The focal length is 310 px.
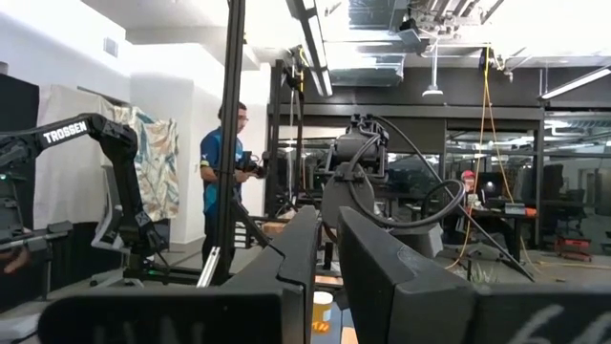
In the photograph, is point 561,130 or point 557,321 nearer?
point 557,321

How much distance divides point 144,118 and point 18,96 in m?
1.082

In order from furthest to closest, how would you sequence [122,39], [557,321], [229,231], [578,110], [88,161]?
[578,110]
[122,39]
[88,161]
[229,231]
[557,321]

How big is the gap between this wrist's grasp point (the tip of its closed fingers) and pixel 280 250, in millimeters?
40

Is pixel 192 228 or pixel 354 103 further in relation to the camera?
pixel 354 103

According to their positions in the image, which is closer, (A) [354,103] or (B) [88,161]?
(B) [88,161]

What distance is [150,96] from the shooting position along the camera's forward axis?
12.701 ft

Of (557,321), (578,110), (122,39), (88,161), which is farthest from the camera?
(578,110)

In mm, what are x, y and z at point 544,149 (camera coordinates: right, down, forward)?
(3468, -303, 4448)

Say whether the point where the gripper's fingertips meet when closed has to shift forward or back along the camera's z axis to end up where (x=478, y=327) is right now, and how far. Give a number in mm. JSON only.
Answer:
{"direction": "back", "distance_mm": 71}

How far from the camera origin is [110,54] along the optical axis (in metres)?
3.571

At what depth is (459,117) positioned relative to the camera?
4529 millimetres

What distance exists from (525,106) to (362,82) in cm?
236.8

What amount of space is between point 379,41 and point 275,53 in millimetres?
1403

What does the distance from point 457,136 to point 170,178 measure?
12.923 ft

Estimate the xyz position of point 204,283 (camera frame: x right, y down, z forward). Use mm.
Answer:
(-244, 275, 758)

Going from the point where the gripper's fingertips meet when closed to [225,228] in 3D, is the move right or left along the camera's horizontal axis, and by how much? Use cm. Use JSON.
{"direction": "left", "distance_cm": 21.9}

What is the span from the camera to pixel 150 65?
3.866 m

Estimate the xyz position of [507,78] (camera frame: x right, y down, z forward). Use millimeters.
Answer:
(2924, -1321, 4443)

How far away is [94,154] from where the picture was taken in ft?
8.912

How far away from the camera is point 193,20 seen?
11.698ft

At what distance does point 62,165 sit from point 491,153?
5070mm

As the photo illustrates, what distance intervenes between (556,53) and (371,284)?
5298 millimetres

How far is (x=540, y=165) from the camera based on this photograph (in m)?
4.447

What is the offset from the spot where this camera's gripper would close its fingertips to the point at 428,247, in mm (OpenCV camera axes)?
(155, 85, 307)

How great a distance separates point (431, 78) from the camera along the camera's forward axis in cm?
454.1

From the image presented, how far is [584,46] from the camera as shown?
3823mm
